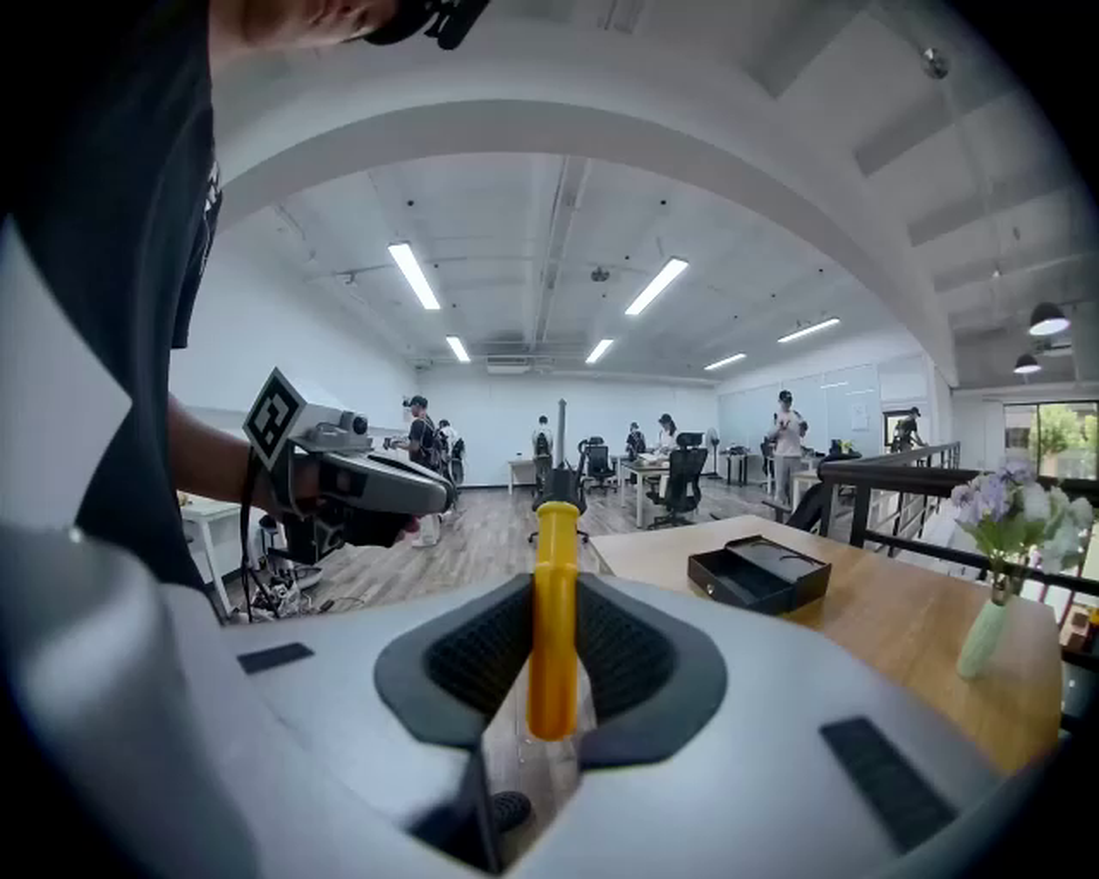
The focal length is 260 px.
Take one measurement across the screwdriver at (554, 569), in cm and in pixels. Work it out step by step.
Actual span ≈ 1.9 cm
Endpoints: (534, 569), (577, 571)
Span in pixels = √((577 - 534)² + (571 - 569)²) = 43 px
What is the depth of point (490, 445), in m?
5.54
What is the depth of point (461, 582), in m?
1.95
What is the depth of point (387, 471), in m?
0.18
